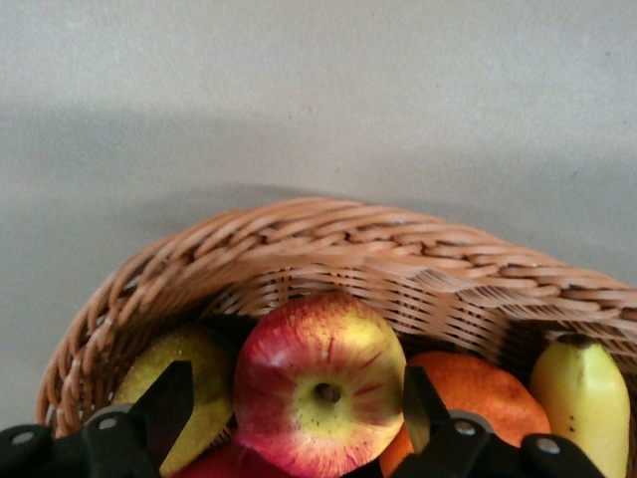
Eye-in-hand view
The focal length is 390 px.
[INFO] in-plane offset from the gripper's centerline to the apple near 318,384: 0.4 inches right, 0.4 inches up.
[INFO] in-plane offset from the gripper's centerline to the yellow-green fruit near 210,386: 1.4 inches left, 0.2 inches up.
